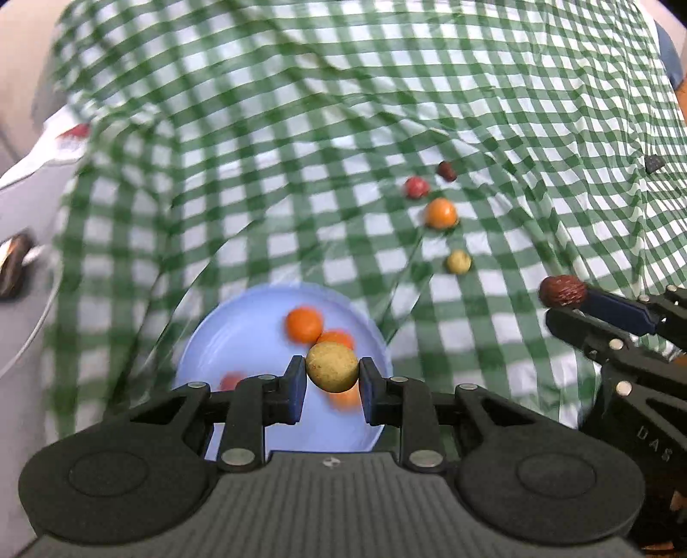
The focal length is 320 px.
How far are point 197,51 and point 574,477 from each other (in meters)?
0.604

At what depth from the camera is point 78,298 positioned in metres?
0.239

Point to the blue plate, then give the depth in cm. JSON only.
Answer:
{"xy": [240, 326], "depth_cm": 31.5}

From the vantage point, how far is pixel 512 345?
293 mm

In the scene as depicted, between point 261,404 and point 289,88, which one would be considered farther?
point 289,88

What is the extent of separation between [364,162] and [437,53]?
11.40 inches

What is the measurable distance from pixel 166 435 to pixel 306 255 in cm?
31.2

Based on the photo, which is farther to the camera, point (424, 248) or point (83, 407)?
point (424, 248)

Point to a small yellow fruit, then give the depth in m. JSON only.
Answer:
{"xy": [331, 366], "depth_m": 0.131}

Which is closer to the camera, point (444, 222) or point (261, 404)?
point (261, 404)

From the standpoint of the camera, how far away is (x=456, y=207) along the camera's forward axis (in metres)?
0.395

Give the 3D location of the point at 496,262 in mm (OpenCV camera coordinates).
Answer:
(192, -29, 348)

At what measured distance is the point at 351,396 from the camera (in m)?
0.261

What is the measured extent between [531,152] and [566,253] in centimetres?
21.5

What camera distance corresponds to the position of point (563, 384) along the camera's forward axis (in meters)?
0.265

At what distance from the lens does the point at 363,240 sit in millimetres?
377

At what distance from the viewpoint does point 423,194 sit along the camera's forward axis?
0.397 m

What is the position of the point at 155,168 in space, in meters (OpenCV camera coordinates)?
(-0.272, -0.179, 0.407)

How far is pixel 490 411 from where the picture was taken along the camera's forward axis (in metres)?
0.082
